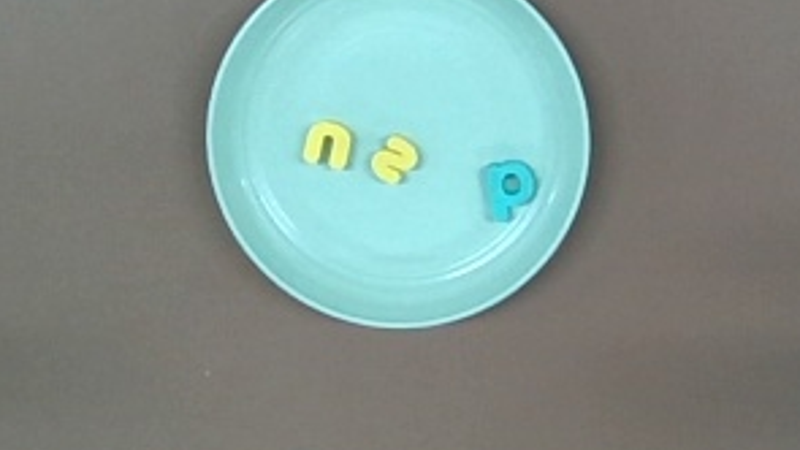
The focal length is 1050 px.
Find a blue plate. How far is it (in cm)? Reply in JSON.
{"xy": [400, 117], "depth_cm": 56.3}
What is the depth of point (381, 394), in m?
0.596
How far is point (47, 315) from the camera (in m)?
0.589
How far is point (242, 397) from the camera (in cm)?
59.7
